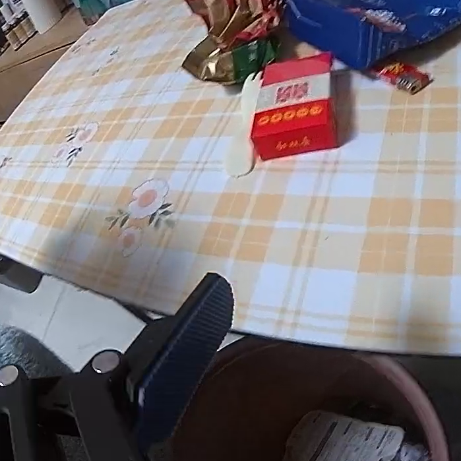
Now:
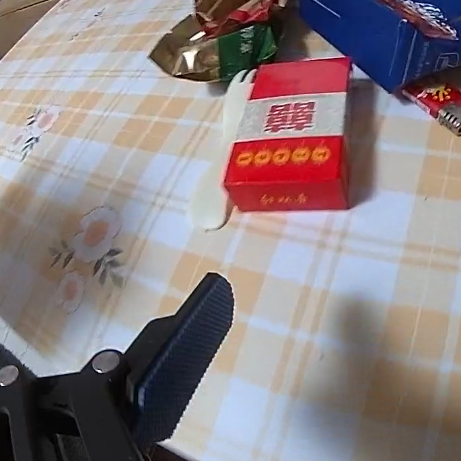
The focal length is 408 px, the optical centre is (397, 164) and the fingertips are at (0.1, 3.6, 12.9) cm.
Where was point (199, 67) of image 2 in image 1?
[220, 72]
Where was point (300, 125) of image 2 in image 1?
[300, 96]
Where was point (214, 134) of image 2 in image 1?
[236, 118]
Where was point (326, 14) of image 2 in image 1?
[310, 27]
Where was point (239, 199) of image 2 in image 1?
[261, 149]
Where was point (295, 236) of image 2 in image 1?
[303, 168]
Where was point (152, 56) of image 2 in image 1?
[183, 67]
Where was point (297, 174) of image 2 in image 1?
[301, 123]
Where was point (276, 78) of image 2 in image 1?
[278, 71]
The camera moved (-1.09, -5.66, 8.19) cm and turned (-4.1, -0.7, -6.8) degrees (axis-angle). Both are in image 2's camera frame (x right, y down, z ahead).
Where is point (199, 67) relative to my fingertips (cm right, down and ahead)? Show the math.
Match in image 1: (220, 72)
Lens distortion: too large to triangulate
Depth by eye ≈ 23.4 cm
Right of the camera ≈ -12.7 cm
Down from the camera ≈ -6.2 cm
From the fingertips = (right, down, depth) - fingertips = (-12.7, -6.2, 23.4) - (0.1, 3.6, 12.9) = (-12.8, -9.8, 10.5) cm
Between the fingers? no
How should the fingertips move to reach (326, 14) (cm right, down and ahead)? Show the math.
Match in image 1: (310, 27)
Lens distortion: too large to triangulate
Depth by eye ≈ 24.3 cm
Right of the camera ≈ -4.5 cm
Down from the camera ≈ -9.5 cm
From the fingertips = (right, down, depth) - fingertips = (-4.5, -9.5, 24.3) - (0.1, 3.6, 12.9) = (-4.6, -13.1, 11.4) cm
Between the fingers? no
